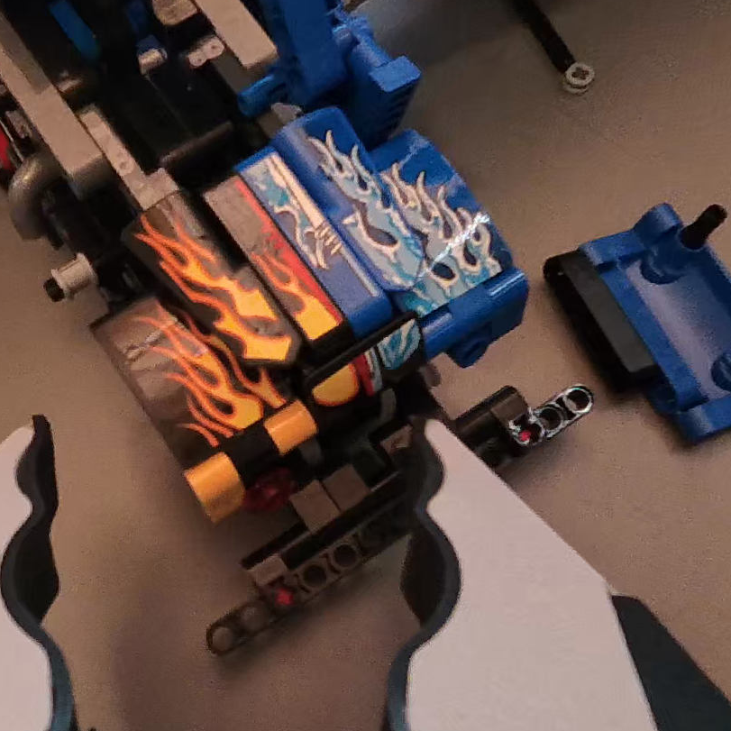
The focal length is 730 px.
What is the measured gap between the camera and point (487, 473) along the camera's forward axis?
11.7 centimetres

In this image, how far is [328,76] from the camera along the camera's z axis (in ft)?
0.48

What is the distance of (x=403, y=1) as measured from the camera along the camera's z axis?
25.0 centimetres

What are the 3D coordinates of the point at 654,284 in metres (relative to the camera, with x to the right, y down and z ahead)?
(0.069, -0.017, 0.205)

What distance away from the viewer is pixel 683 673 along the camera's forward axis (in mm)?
81

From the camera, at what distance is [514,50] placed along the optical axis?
243 millimetres

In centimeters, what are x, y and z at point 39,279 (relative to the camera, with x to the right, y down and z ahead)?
(-9.2, -2.3, 19.8)

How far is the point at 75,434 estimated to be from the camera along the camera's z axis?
7.01 inches

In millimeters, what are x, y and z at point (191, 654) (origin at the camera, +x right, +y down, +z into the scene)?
(-40, 68, 155)

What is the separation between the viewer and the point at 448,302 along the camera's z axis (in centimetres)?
14.3

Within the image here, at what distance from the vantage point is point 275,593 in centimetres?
14.7

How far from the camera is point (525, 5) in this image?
0.24 m
